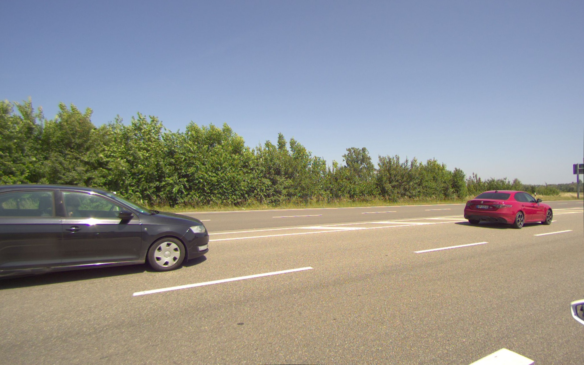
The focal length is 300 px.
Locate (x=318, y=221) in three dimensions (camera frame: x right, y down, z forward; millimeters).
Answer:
(1015, 1446, 12246)

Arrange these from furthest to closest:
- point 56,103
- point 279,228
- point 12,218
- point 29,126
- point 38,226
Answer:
1. point 56,103
2. point 29,126
3. point 279,228
4. point 12,218
5. point 38,226

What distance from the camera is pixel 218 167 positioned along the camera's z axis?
20522mm

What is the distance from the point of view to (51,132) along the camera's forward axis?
57.3 ft

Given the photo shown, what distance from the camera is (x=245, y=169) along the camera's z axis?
22.9 metres

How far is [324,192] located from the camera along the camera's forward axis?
86.3 ft

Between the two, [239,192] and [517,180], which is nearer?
[239,192]

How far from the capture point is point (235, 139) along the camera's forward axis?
70.5 ft

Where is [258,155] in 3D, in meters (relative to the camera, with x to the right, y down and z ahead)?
(-2.81, -2.23, 23.86)

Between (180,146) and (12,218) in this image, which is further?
(180,146)

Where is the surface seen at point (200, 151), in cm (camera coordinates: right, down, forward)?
(-654, -227, 2101)

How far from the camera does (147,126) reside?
19.1 meters

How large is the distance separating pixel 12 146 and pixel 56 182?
8.64 ft

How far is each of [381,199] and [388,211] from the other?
1088cm

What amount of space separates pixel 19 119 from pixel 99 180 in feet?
18.7

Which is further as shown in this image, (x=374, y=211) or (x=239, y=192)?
(x=239, y=192)

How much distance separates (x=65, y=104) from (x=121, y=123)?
4.81m

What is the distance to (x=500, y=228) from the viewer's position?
1080cm

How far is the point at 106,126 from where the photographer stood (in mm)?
18028

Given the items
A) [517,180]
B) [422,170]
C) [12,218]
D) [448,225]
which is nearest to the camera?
[12,218]

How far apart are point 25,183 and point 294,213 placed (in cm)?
1442

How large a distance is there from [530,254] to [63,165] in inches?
812

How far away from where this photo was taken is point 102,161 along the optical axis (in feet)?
60.0
